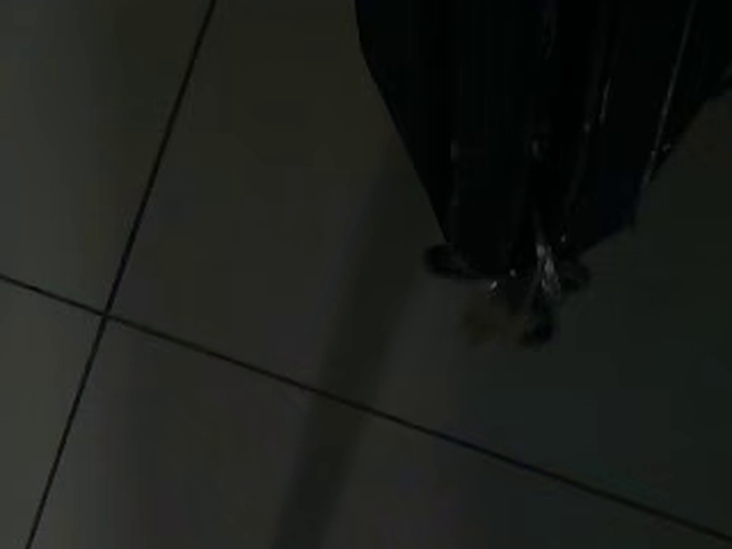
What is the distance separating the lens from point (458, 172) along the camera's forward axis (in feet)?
0.276

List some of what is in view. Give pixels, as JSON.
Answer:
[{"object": "keys", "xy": [520, 280]}]

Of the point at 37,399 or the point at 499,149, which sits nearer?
the point at 499,149

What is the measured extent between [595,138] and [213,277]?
0.703 metres

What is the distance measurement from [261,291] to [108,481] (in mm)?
202

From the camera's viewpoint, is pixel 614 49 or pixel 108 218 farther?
pixel 108 218

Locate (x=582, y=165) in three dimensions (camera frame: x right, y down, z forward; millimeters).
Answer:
(19, -9, 80)

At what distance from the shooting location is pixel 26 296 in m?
0.760

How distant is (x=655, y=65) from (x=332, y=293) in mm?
688

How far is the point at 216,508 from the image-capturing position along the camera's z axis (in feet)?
2.512

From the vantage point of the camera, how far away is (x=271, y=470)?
2.506 ft

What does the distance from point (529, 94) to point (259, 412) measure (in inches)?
27.87

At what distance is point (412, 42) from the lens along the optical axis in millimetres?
76

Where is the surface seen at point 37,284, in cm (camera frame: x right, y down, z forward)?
(-25.6, 0.9, 75.6)

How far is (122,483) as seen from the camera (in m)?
0.772

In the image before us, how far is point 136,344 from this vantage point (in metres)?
0.780

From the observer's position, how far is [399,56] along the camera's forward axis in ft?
0.256

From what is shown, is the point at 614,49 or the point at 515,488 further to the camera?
the point at 515,488
